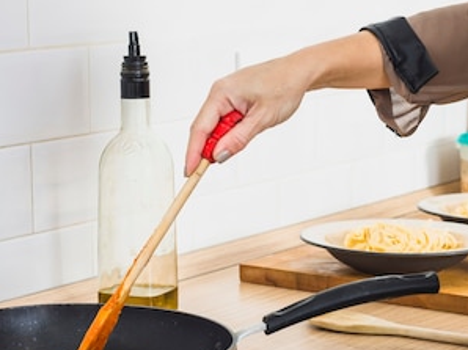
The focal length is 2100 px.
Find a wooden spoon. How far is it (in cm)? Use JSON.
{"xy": [143, 258], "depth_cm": 189.6}
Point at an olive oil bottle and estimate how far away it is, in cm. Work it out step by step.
Location: (134, 195)
Opposite edges: (134, 32), (140, 305)
Span in pixels = sqrt((140 - 134)**2 + (305 - 32)**2) = 273 px
Real span ~ 28.5 cm
Depth = focal length * real span / span in pixels = 2100 * 28.5 / 273 = 219.2 cm
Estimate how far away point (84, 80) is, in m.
2.273
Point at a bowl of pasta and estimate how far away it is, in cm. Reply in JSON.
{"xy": [399, 244], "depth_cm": 232.8}
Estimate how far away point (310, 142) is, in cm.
264.2
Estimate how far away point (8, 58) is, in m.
2.177
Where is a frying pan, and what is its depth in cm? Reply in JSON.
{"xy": [129, 338], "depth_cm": 199.2}
